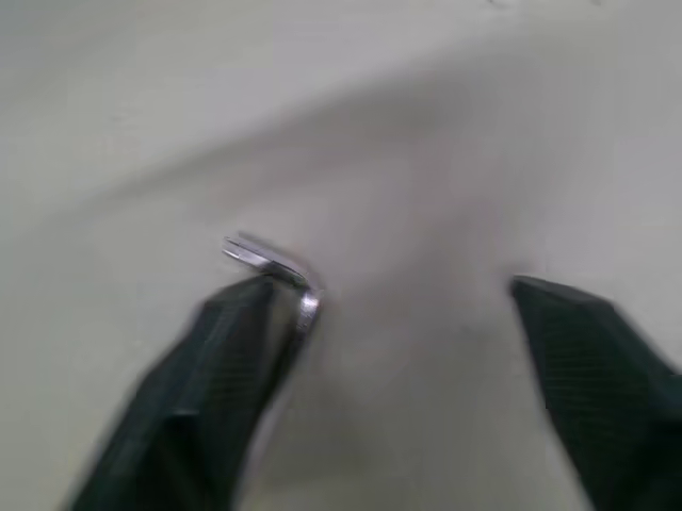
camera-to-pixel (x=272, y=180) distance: 4 inches.
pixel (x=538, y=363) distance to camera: 3 inches.
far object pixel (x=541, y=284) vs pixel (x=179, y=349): Pixel (x=541, y=284).
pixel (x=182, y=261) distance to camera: 4 inches.
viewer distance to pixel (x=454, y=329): 4 inches.
